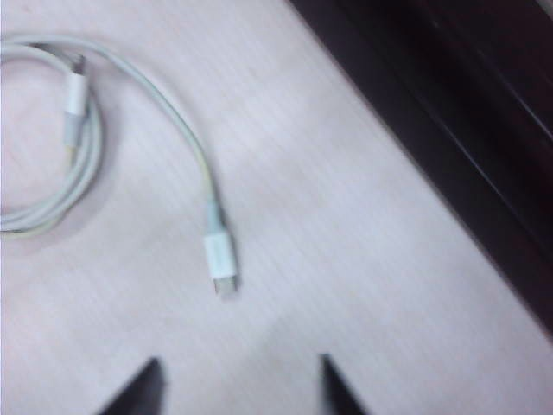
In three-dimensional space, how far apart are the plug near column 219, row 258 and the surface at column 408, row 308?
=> 2.9 in.
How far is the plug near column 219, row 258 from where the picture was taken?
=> 5.9 in.
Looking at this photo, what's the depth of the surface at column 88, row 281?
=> 6.1 in.
